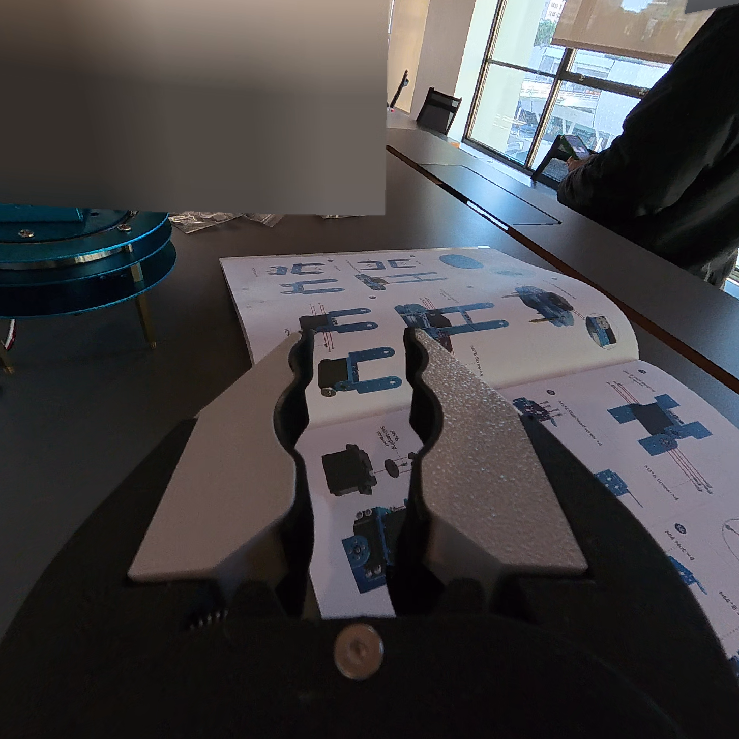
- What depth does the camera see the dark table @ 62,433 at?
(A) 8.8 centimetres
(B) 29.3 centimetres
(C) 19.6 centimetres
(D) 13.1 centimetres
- C
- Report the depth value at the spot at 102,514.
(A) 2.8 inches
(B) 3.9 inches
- A
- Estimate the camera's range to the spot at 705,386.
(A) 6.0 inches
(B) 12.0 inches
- B
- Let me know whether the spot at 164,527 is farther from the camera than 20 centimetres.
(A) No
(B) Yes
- A
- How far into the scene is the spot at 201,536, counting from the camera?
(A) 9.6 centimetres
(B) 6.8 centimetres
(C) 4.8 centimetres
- B
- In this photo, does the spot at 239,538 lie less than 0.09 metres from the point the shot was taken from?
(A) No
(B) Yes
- B
